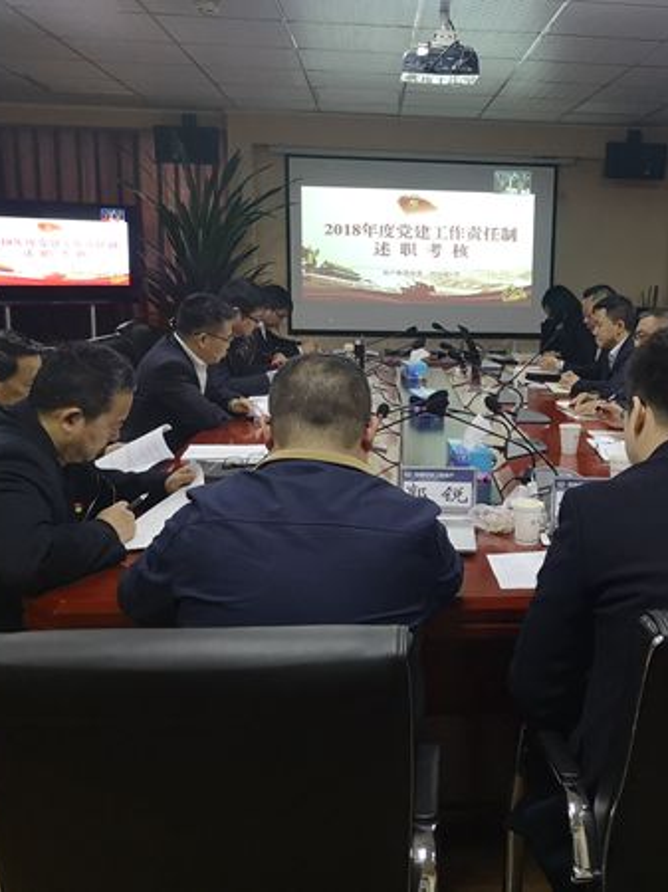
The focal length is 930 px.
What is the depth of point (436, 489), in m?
2.344
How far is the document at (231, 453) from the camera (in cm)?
320.5
